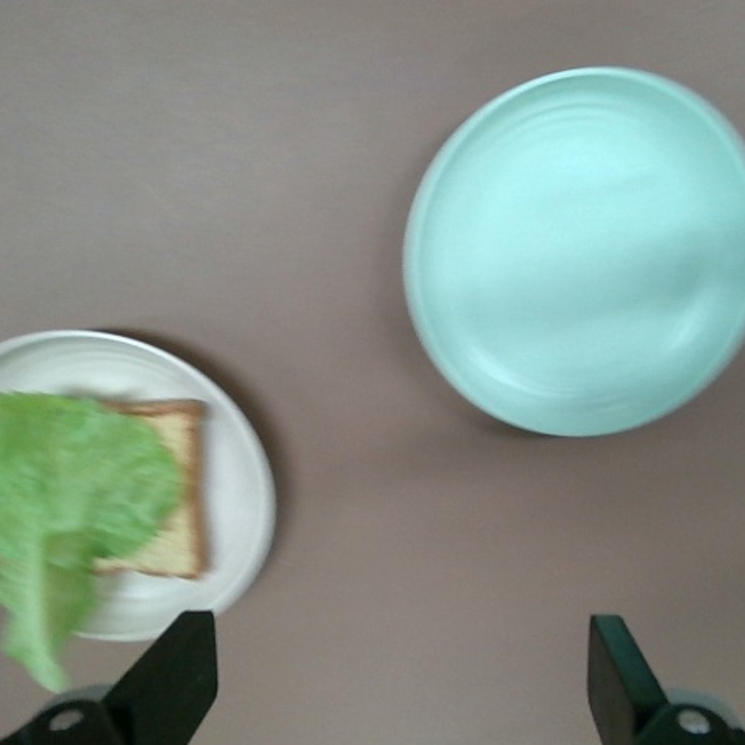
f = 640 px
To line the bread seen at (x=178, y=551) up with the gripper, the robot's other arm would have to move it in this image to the right.
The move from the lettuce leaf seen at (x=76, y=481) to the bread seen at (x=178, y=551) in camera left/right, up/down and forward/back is 39 mm right, 49 mm down and 41 mm forward.
